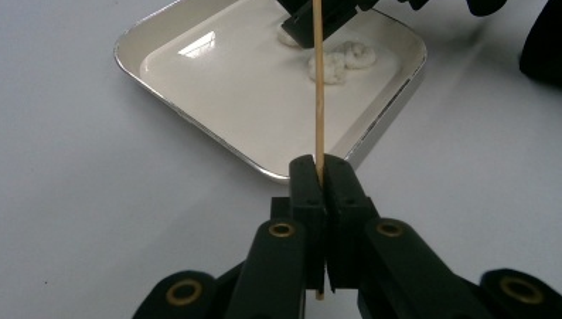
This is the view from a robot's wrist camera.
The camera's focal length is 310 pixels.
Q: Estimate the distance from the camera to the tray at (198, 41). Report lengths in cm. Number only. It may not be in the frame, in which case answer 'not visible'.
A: 20.7
